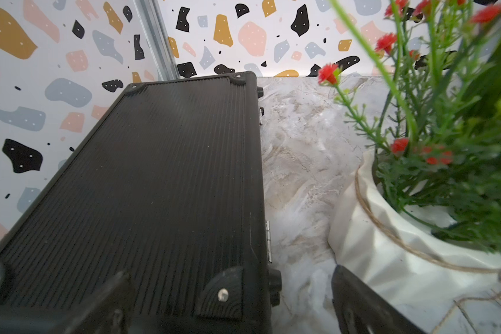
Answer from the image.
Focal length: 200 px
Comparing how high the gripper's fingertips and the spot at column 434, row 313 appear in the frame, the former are higher.
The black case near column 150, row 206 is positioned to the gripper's left.
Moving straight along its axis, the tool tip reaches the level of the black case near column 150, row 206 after 2.3 inches.
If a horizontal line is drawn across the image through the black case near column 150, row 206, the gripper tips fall below it.
